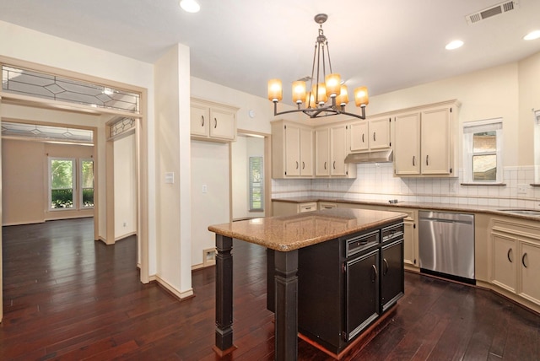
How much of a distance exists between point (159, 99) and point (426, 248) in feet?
13.2

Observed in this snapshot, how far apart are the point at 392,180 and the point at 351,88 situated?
1714 mm

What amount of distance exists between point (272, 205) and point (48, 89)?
359 centimetres

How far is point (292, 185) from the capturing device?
5355 millimetres

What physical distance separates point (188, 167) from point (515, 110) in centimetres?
415

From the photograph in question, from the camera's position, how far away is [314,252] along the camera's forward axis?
6.56 feet

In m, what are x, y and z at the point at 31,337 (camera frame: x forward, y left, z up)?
(2.16, 2.00, -1.32)

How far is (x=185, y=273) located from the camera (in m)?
2.92

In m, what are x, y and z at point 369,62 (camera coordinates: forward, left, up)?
(3.35, -1.29, 1.52)

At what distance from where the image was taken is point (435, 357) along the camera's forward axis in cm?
191

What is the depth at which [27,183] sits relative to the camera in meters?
7.46

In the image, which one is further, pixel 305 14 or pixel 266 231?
pixel 305 14

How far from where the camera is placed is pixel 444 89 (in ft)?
12.8

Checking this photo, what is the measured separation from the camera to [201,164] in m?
3.88

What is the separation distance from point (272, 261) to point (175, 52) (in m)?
2.53

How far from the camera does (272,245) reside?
1489mm

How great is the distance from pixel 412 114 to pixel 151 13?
3.61 m

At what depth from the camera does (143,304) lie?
8.98 ft

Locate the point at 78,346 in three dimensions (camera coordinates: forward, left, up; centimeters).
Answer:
(206, 152, -132)

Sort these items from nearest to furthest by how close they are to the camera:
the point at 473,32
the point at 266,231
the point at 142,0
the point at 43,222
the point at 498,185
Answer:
1. the point at 266,231
2. the point at 142,0
3. the point at 473,32
4. the point at 498,185
5. the point at 43,222

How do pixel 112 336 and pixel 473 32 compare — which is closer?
pixel 112 336

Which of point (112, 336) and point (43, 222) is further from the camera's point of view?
point (43, 222)

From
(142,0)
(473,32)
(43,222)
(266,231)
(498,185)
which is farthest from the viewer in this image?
(43,222)
